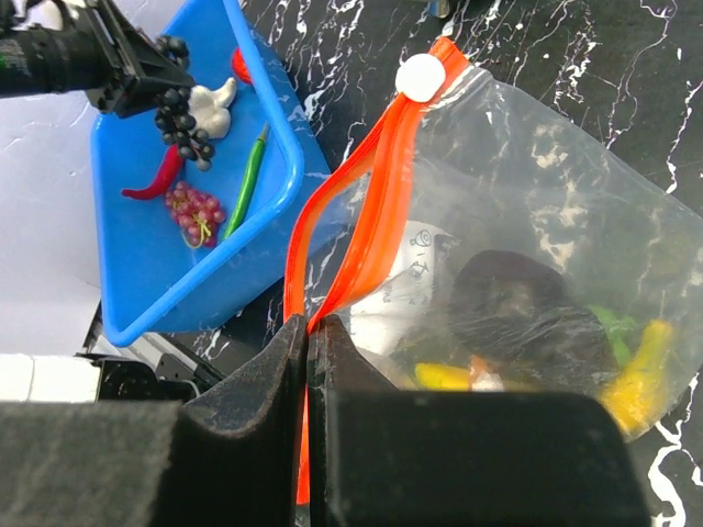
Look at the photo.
**Question:** What's the distance from my viewpoint to point (125, 261) (inches)? Digits only.
**Answer:** 22.6

**Question:** Estimate the true distance between point (131, 91) and point (125, 261). In inches, please. Digits only.
**Answer:** 8.0

**Question:** For point (110, 265) and point (678, 339), which is farther from the camera?
**Answer:** point (110, 265)

**Question:** Please report the distance between the lens and point (394, 63). In inches, please. Digits only.
**Answer:** 21.2

